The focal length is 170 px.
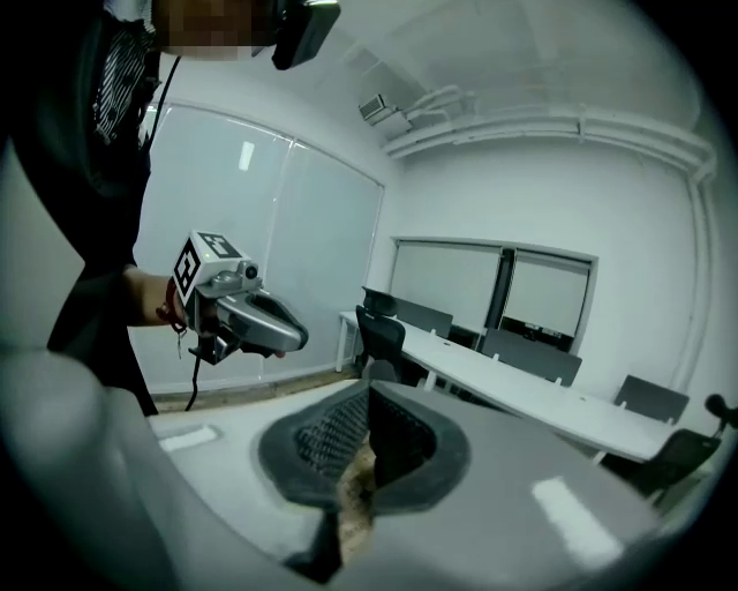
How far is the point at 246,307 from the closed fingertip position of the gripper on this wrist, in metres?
0.143

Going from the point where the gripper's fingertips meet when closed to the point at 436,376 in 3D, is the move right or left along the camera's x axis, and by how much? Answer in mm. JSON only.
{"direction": "right", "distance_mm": 488}

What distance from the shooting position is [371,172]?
1.872 meters

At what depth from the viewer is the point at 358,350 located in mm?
2332

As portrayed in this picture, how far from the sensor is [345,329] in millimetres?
2041

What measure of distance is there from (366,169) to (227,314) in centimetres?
222.3

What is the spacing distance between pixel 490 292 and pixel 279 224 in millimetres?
2102

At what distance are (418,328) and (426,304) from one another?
0.343 metres

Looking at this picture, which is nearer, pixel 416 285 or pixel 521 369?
pixel 521 369

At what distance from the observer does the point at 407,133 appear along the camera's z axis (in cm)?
171.3

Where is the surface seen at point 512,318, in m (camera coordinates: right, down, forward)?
(1.357, 0.241, 1.380)

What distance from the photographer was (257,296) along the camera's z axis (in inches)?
8.38

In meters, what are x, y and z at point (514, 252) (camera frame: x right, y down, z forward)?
(1.388, -0.389, 1.366)

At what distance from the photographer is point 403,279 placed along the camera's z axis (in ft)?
7.650

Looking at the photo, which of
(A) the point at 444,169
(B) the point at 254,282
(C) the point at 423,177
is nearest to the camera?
(B) the point at 254,282

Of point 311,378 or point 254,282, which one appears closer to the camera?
point 254,282

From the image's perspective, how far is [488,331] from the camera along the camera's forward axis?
4.487 feet

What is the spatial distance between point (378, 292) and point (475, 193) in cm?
154.6

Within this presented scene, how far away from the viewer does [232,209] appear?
1103 millimetres

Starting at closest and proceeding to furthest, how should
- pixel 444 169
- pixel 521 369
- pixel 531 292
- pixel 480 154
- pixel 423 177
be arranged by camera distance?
pixel 521 369 < pixel 531 292 < pixel 480 154 < pixel 444 169 < pixel 423 177

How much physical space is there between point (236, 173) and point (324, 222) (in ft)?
3.008

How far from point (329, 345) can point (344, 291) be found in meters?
0.691

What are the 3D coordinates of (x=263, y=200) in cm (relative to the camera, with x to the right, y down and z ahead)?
(-91.1, -78.9, 124.7)

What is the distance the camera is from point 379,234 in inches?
86.56

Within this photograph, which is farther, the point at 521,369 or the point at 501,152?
the point at 501,152

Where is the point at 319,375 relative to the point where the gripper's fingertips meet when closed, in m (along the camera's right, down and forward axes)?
(-0.598, 0.947, 1.831)

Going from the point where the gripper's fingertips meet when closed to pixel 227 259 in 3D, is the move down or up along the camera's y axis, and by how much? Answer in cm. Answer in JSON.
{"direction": "up", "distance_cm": 9.5}
